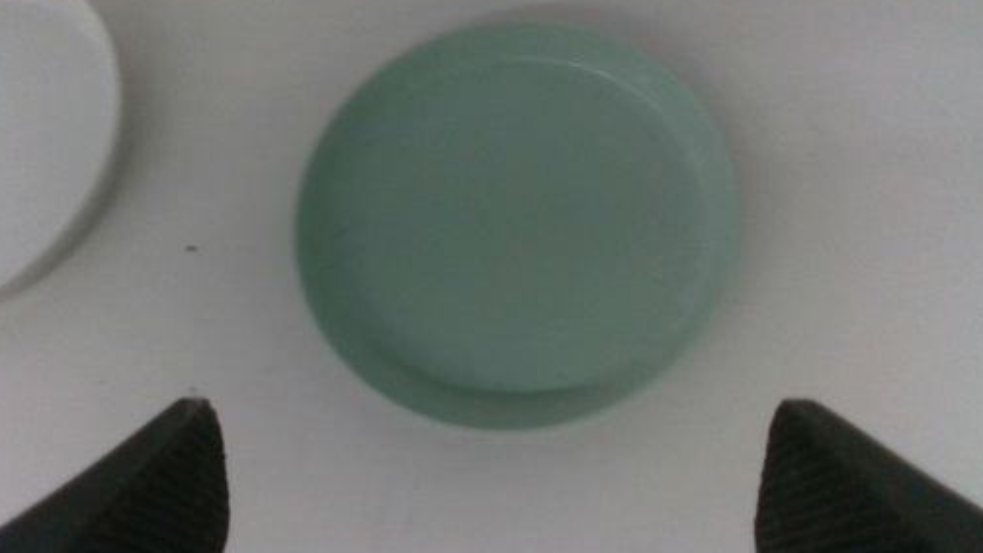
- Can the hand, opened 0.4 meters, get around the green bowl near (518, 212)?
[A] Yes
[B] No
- A
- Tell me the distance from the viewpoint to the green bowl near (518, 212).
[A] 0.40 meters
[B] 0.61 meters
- A
